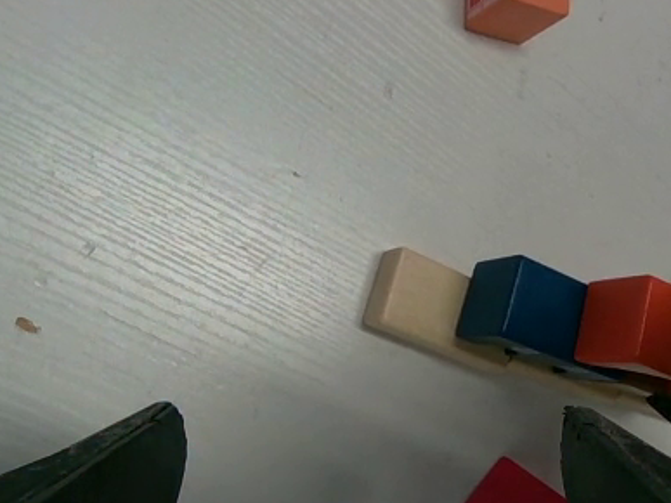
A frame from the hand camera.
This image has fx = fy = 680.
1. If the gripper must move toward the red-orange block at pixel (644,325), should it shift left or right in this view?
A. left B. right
B. right
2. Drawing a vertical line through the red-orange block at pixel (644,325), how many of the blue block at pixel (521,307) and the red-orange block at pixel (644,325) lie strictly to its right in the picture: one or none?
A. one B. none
B. none
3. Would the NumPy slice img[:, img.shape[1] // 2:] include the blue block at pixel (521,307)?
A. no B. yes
B. yes
